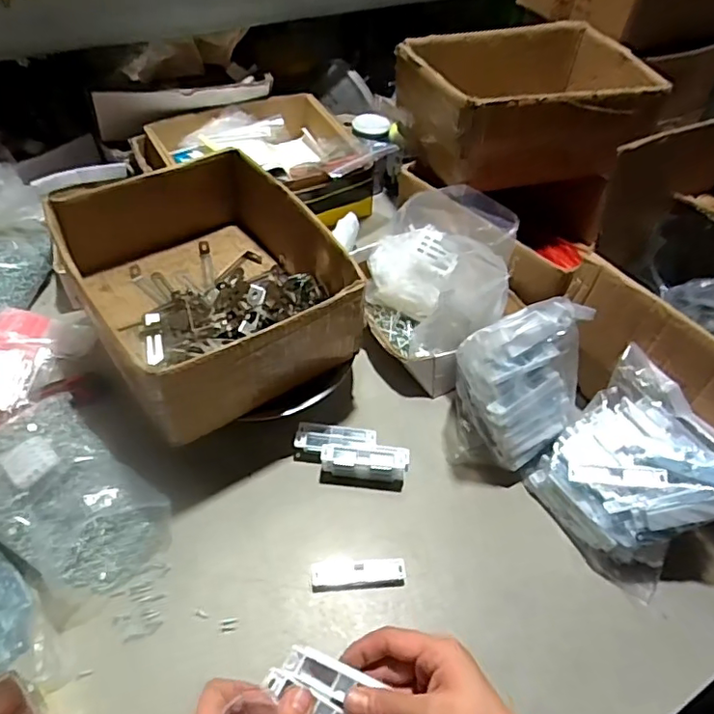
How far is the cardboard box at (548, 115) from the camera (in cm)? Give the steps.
Edges: (403, 112), (671, 83)
Physical size ≈ 40.7 cm
Size in pixels = √((671 - 403)² + (112 - 83)²) = 270 px
Focal length ≈ 570 px
Depth = focal length × physical size / size in pixels = 570 × 40.7 / 270 = 85.9 cm
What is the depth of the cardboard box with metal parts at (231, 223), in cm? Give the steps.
Edges: (61, 190), (191, 443)
Physical size ≈ 32.9 cm
Size in pixels = √((191 - 61)² + (443 - 190)²) = 284 px
Depth = focal length × physical size / size in pixels = 570 × 32.9 / 284 = 66.0 cm
